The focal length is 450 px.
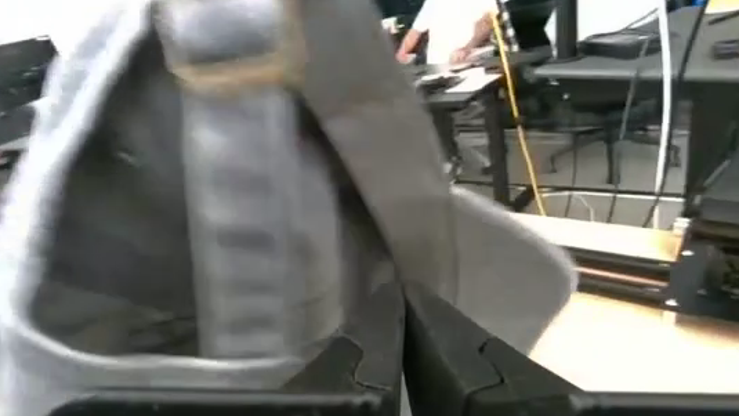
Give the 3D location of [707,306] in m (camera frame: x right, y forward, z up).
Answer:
(0.371, 0.495, -0.108)

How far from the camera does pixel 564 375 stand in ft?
1.583

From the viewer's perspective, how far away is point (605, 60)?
106.4cm

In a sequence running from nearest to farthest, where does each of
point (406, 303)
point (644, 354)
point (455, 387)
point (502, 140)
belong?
point (455, 387) < point (406, 303) < point (644, 354) < point (502, 140)

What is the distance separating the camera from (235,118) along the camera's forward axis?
10.2cm

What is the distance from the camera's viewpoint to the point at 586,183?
2.562 metres

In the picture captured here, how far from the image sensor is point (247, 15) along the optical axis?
3.99 inches

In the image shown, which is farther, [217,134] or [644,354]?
[644,354]

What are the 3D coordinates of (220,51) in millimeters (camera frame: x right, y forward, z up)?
(-34, 101, 35)

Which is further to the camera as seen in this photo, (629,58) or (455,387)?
(629,58)

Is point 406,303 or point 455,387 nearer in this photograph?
point 455,387

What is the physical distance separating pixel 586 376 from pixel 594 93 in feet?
2.607

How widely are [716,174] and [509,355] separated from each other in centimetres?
52.5

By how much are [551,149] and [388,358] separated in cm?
329.4

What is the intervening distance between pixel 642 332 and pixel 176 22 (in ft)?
1.879

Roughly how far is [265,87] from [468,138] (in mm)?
3457

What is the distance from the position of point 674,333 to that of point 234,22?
0.572 meters

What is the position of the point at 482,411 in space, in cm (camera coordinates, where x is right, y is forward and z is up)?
(1.4, 5.3, -2.4)

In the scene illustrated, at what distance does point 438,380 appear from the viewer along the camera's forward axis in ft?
0.225

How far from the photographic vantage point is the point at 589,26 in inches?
45.92

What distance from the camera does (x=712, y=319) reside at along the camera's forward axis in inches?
19.91

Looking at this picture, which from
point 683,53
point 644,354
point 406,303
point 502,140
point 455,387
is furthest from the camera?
point 502,140

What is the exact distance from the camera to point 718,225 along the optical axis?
45.7 centimetres
